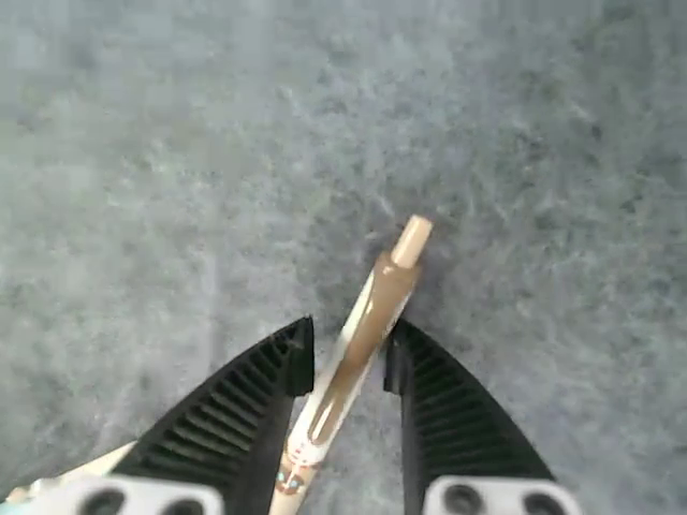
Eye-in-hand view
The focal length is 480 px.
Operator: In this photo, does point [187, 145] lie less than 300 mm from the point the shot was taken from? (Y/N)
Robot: Y
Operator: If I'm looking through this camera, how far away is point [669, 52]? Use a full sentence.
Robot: From the viewpoint of this photo, point [669, 52] is 104 mm away.
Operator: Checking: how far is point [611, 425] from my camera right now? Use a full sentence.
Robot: The camera sees point [611, 425] at a depth of 119 mm.
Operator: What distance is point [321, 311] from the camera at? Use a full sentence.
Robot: Point [321, 311] is at a depth of 125 mm.
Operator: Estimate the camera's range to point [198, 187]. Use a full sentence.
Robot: The estimated depth of point [198, 187] from the camera is 124 mm.
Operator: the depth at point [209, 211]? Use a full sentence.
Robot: Point [209, 211] lies at roughly 125 mm from the camera.
